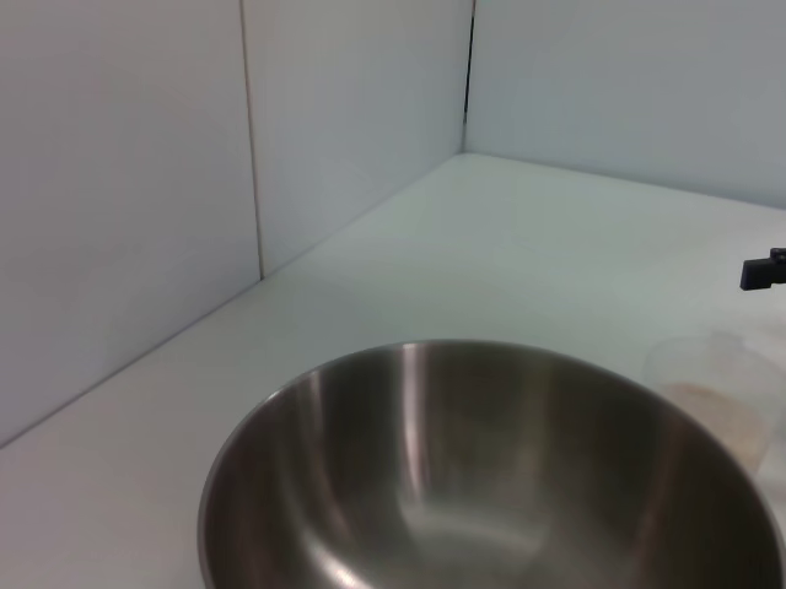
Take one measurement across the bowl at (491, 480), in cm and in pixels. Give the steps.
Physical span ≈ 21.7 cm
Edge pixels: (214, 464), (738, 464)
Span in the image = 738 - 214 = 524 px
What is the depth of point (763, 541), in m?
0.293
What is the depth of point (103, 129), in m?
0.438
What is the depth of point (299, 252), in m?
0.660
